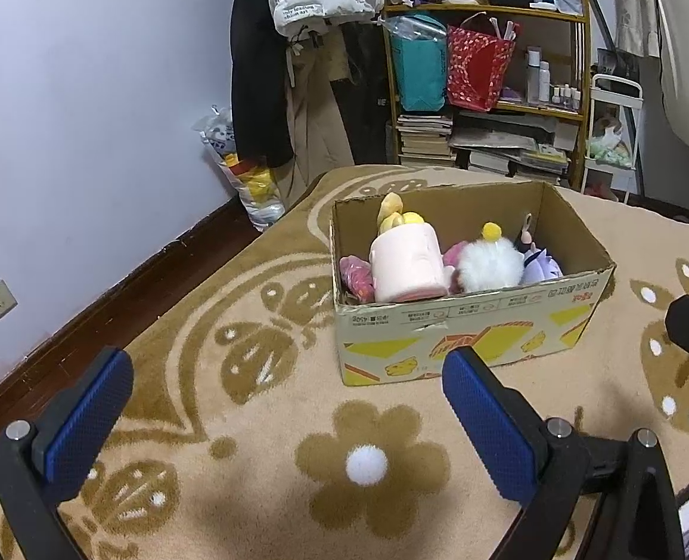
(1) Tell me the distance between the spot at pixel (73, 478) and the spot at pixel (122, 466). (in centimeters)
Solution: approx. 27.7 centimeters
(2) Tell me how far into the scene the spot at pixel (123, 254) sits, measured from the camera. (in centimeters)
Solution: approx. 103.0 centimeters
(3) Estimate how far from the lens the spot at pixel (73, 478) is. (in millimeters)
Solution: approx. 57 millimeters
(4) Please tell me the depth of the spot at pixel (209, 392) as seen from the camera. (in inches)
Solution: approx. 13.2 inches
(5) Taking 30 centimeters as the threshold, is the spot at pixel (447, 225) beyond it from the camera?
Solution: yes
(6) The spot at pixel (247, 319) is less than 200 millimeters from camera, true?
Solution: no
